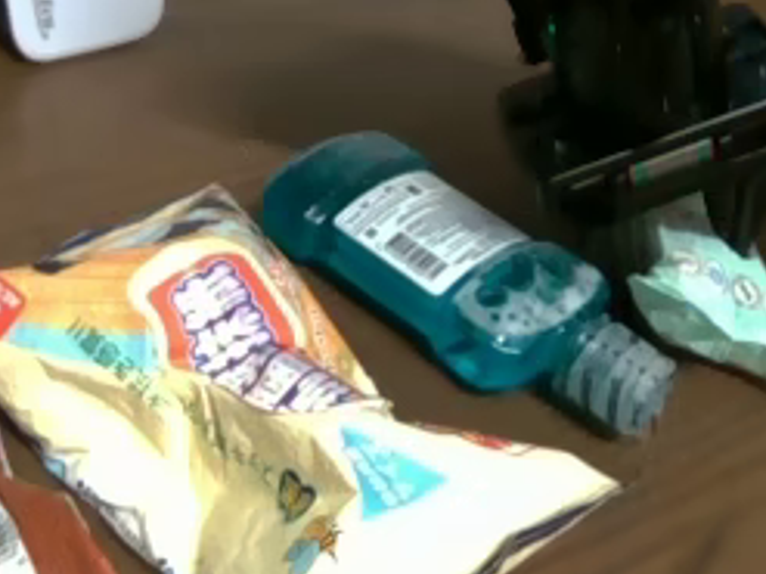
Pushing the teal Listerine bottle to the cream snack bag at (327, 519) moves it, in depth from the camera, closer
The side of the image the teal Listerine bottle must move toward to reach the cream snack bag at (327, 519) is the left.
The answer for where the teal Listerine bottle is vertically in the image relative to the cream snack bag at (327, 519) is up.
